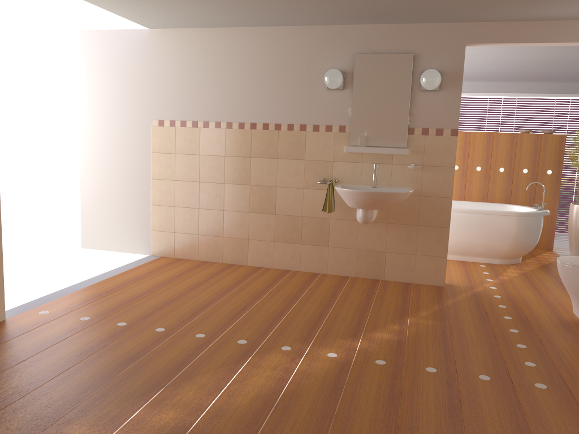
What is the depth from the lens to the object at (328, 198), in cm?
448.5
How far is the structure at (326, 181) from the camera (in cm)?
448.5
